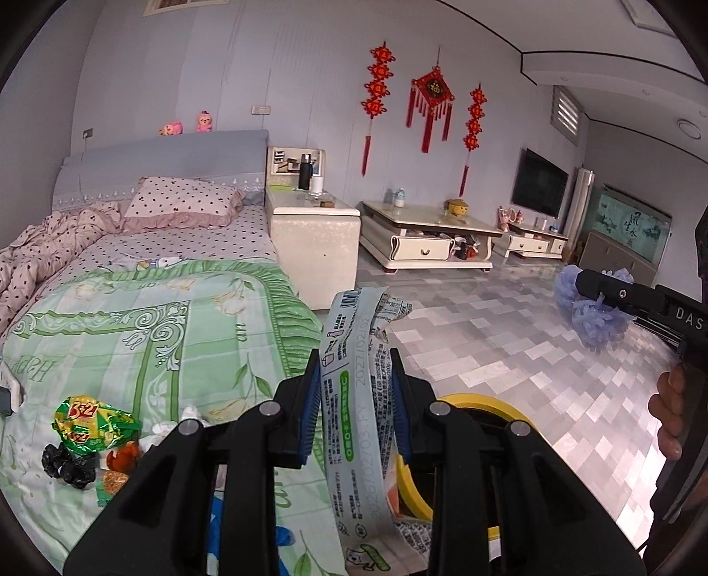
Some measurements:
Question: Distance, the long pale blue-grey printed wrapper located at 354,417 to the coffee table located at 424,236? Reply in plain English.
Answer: Estimated: 2.24 m.

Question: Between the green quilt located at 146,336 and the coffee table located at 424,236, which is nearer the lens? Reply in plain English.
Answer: The green quilt is in front.

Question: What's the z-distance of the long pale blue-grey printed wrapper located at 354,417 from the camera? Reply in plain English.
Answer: Its depth is about 0.09 m.

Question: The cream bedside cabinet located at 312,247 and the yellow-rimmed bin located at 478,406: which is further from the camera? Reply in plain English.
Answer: The cream bedside cabinet is farther.

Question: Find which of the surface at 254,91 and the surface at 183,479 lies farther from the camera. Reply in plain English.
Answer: My answer is the surface at 254,91.

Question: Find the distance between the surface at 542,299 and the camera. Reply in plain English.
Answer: Looks like 2.26 m.

